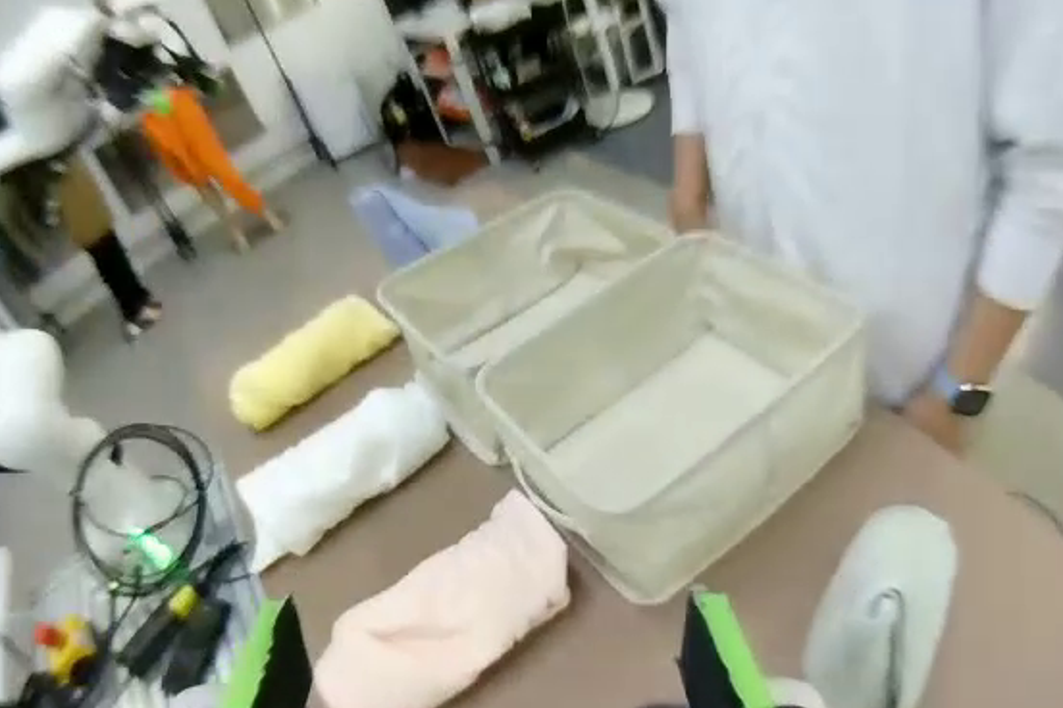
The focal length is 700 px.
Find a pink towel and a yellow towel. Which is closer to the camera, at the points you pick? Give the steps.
Pink towel: pixel (413, 645), depth ≈ 52.3 cm
Yellow towel: pixel (349, 331), depth ≈ 89.1 cm
Compare the depths: 52.3 < 89.1
Answer: pink towel
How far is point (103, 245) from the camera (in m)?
3.28
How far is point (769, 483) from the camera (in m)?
0.53
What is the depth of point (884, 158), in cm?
50.5
